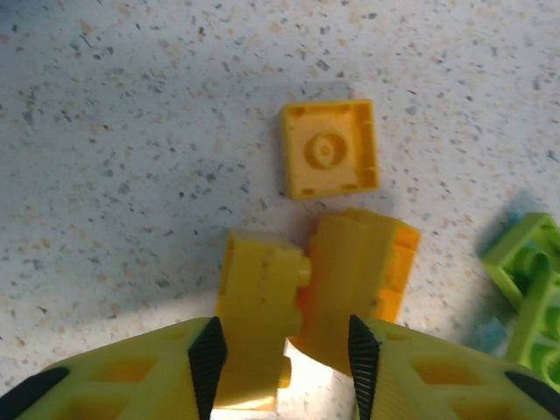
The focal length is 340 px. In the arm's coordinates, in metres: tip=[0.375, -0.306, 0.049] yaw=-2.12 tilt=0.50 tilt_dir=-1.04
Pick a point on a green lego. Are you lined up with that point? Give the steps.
Green lego: pixel (529, 244)
Where the gripper would land: (280, 327)
Gap right in the image ~ 0.111 m
Gap up in the image ~ 0.018 m
Image right, in the arm's axes = (cos(yaw), sin(yaw)) = (cos(-2.12), sin(-2.12)) = (-0.522, -0.853)
Image up, in the arm's axes = (-sin(yaw), cos(yaw)) = (0.853, -0.522)
Move = gap right * image right + gap up * image up = 0.111 * (-0.522, -0.853) + 0.018 * (0.853, -0.522) = (-0.043, -0.104) m
Target = tip + move = (0.375, -0.306) + (-0.043, -0.104) = (0.332, -0.410) m
Distance to move = sqrt((-0.043)**2 + (-0.104)**2) = 0.113 m
Lined up (within 0.02 m)? 0.113 >= 0.02, so no
